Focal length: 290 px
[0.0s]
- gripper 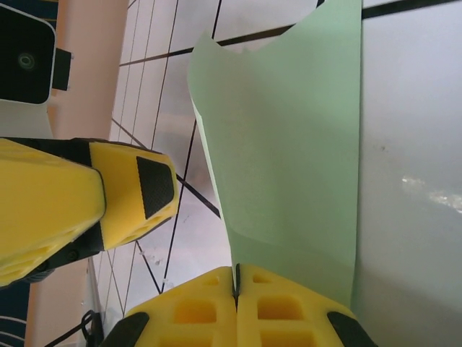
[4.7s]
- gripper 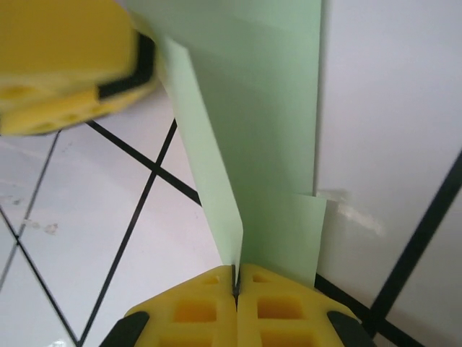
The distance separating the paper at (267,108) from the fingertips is 2.3 inches.
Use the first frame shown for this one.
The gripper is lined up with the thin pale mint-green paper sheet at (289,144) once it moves 0.9 inches to the right and 1.2 inches up.
